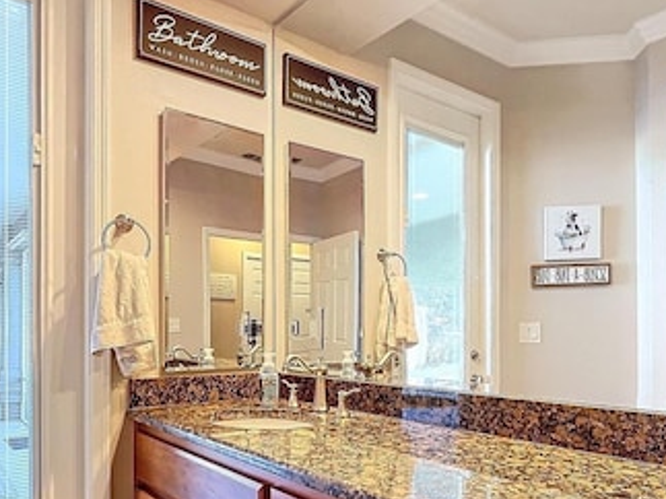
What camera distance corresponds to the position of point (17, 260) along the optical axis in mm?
1654

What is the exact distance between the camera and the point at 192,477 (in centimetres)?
135

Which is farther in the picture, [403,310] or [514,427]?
[403,310]

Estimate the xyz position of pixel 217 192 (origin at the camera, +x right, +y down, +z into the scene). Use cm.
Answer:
(-40, -18, 201)

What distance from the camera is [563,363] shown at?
1.23 meters

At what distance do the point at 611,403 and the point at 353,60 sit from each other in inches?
53.6

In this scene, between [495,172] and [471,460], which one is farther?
[495,172]

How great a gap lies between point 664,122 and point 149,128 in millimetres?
1466

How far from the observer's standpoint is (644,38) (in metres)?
1.19

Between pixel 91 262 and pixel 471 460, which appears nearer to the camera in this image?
pixel 471 460

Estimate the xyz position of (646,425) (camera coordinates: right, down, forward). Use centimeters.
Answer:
(62, 35, 108)

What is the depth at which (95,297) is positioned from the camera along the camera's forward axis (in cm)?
168

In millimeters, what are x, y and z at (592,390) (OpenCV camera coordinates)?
(552, 306, 1170)

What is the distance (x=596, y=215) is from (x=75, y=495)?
64.1 inches

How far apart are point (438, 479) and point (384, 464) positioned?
0.43 ft

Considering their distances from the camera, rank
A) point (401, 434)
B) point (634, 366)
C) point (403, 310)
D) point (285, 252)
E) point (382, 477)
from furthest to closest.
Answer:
point (285, 252), point (403, 310), point (401, 434), point (634, 366), point (382, 477)

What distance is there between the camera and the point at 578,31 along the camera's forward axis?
1287 mm

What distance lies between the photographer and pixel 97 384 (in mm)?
1677

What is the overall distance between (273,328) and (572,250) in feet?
3.70

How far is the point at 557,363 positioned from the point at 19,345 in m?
1.47

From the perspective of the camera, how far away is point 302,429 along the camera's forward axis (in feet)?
4.77

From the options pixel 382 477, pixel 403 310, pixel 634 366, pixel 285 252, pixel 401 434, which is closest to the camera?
pixel 382 477

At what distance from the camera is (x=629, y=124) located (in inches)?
46.8
